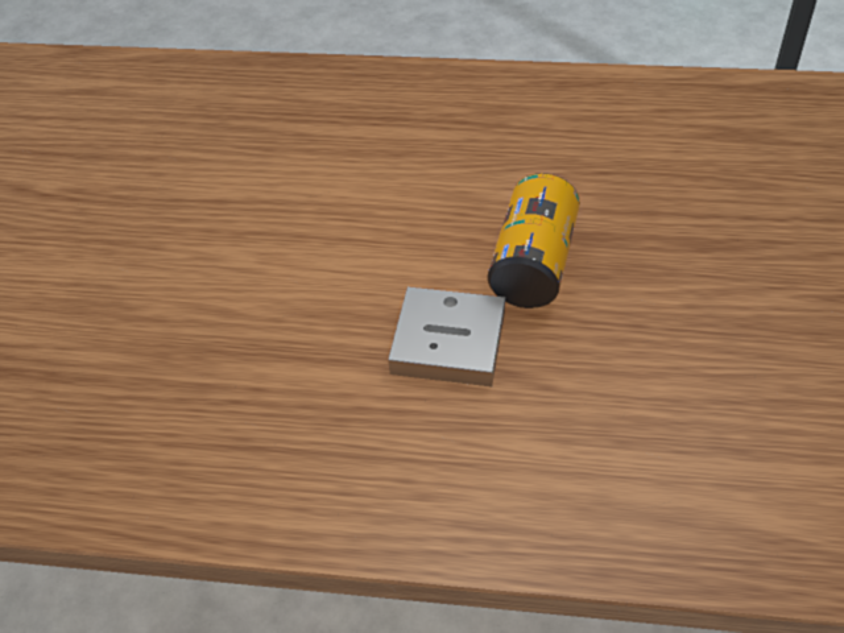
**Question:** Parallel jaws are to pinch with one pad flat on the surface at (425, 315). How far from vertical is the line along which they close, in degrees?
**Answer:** 0

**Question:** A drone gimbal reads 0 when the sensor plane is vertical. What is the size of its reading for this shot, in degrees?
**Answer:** 49

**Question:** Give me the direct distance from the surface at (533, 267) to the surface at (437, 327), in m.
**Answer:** 0.10

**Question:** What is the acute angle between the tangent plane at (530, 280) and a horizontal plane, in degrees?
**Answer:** 90

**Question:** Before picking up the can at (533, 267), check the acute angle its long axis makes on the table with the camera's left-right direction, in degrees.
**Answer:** 75

